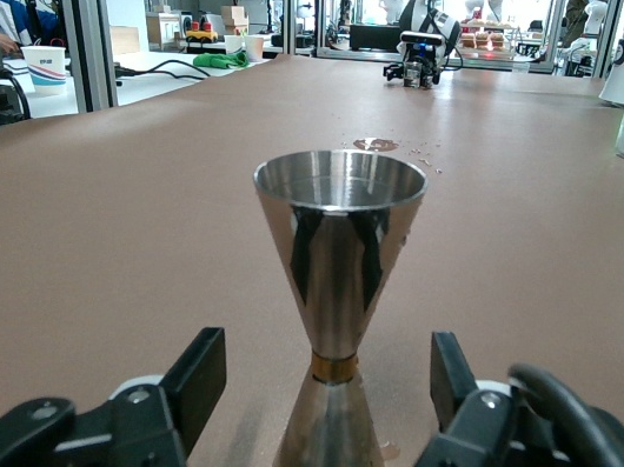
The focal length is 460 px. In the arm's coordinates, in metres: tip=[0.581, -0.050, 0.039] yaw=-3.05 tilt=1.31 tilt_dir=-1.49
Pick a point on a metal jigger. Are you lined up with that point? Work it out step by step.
Metal jigger: at (339, 255)
Spot straight below the gripper: (326, 362)
Offset right in the image ≈ 0.005 m
Offset up in the image ≈ -0.034 m, ignoring height (the point only appears above the landing spot because of the viewpoint)
Image right, in the arm's axes = (cos(yaw), sin(yaw)) = (cos(-3.05), sin(-3.05)) = (-0.996, -0.091)
Image up, in the arm's axes = (-sin(yaw), cos(yaw)) = (0.091, -0.996)
Move = offset right × image right + offset up × image up = 0.005 × (-0.996, -0.091) + (-0.034) × (0.091, -0.996) = (-0.008, 0.033) m
Target = tip + move = (0.581, -0.050) + (-0.008, 0.033) = (0.573, -0.017) m
Distance to move = √((-0.008)² + 0.033²) = 0.034 m
Lined up (within 0.02 m)? 0.034 ≥ 0.02, so no
